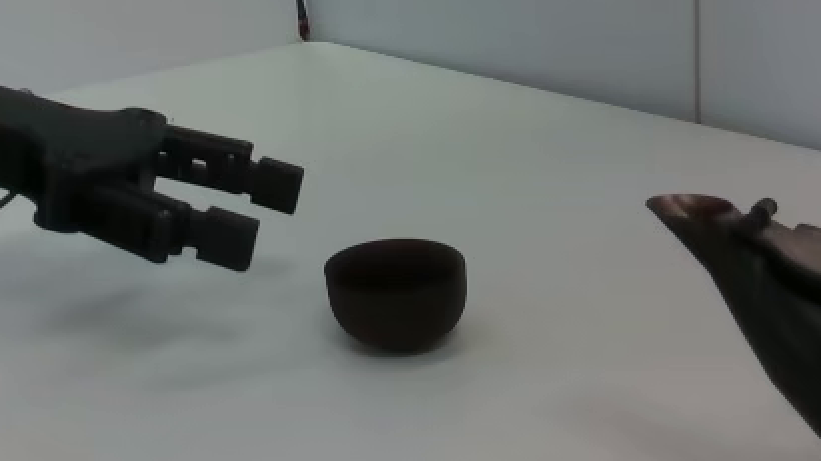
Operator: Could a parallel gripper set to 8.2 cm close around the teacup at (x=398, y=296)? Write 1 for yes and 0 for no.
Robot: 1
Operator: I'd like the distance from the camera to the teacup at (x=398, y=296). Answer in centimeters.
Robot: About 42.0 cm.
